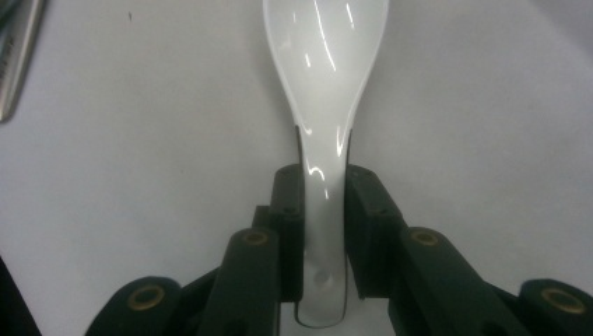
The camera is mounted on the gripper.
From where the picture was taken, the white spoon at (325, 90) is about 91 millimetres away.
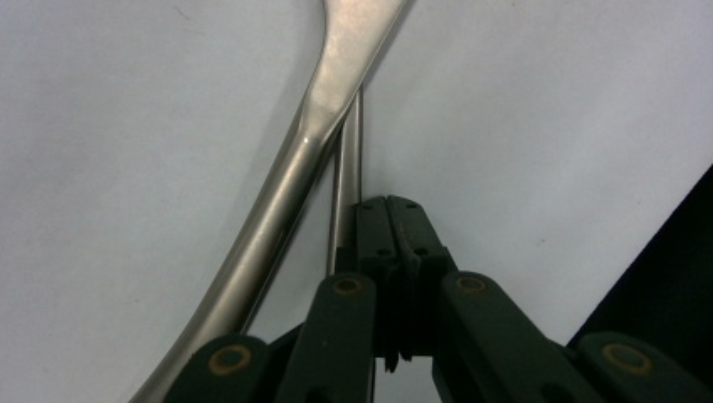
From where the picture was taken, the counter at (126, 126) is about 91 millimetres away.
